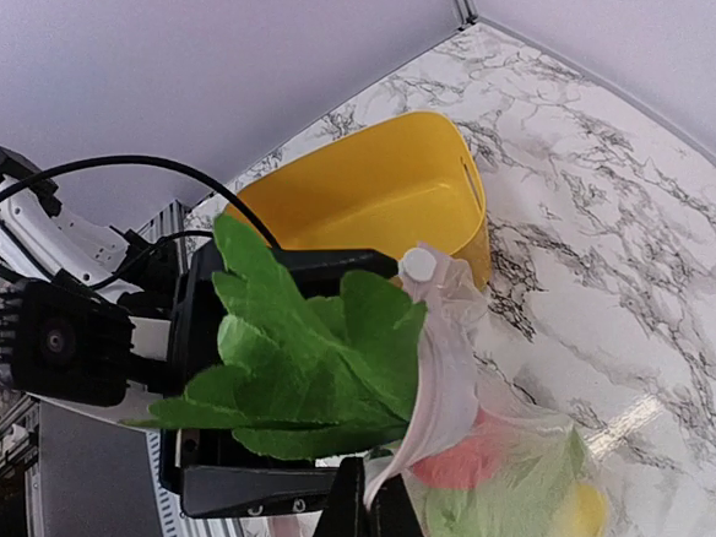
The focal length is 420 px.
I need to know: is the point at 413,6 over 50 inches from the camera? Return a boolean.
false
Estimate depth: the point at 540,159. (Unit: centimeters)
about 49.1 centimeters
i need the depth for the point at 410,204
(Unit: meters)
about 0.538 meters
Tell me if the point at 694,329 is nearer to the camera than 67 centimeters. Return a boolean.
true
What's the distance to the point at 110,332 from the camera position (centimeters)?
about 14.0 centimeters
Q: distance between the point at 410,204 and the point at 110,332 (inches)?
about 17.4 inches
